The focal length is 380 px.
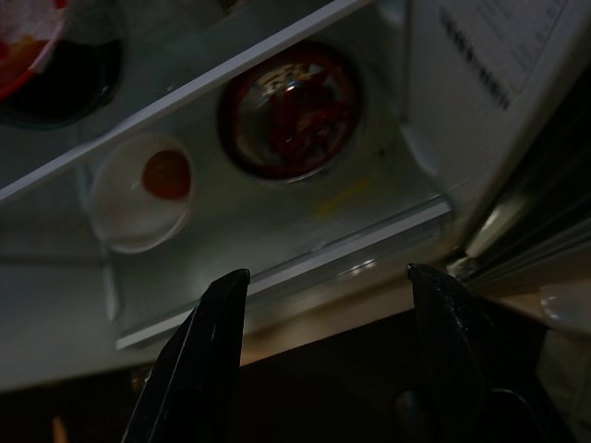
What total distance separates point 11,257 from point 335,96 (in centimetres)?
38.1

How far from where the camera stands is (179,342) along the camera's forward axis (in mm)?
77

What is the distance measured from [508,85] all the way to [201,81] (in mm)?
177

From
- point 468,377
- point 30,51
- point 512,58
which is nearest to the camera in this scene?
point 468,377

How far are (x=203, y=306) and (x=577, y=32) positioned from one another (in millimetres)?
134

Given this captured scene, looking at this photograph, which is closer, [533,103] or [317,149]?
[533,103]

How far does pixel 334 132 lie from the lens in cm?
40.8

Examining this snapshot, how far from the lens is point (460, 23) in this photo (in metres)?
0.170

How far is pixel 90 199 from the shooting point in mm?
453

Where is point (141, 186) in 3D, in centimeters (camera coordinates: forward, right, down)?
(46.3, -19.4, -3.7)

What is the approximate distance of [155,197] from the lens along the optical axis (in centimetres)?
45.9

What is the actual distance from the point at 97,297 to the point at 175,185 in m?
0.172

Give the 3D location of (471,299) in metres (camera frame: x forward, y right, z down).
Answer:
(0.086, 0.041, 0.020)

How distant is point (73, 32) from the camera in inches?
8.24

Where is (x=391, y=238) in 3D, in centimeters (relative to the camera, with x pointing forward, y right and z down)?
(40.4, 10.4, 2.5)

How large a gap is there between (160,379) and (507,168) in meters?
0.217

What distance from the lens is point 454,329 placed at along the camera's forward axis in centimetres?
8.0

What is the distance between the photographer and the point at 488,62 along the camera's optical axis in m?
0.164

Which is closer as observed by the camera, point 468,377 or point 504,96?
point 468,377

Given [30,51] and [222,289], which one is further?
[30,51]

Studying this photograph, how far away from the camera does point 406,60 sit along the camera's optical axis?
0.938 ft

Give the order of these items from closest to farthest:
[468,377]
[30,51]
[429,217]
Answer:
[468,377] → [30,51] → [429,217]

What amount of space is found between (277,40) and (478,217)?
0.230 metres
